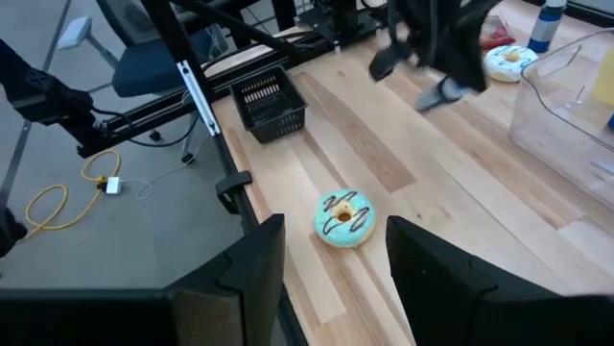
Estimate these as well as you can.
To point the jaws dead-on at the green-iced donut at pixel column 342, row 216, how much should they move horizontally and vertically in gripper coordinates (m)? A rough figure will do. Move 0.04m to the right and 0.14m down.
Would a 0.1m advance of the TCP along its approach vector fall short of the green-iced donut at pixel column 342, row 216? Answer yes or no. yes
